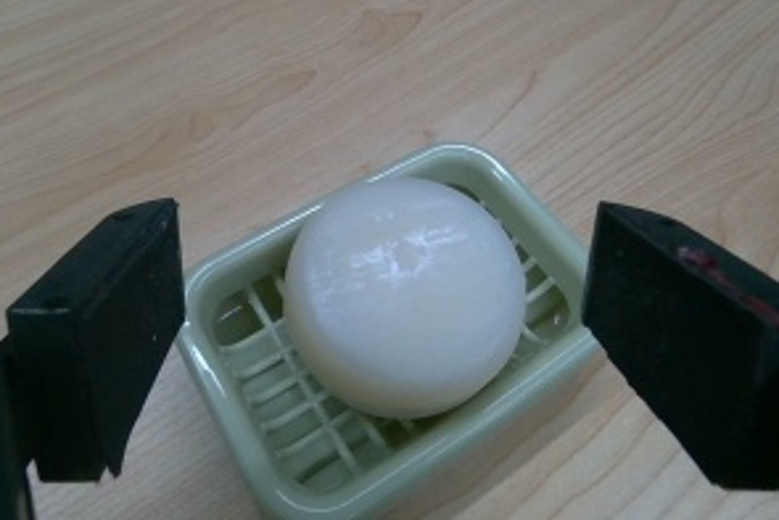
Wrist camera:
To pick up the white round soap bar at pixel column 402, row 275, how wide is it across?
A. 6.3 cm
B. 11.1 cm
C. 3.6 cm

A

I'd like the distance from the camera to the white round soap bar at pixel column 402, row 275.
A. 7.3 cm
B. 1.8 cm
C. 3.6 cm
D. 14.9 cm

D

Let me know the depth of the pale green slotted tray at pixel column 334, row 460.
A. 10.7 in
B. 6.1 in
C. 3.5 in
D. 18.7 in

B

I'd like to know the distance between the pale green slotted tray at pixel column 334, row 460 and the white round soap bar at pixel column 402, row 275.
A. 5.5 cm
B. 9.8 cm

A

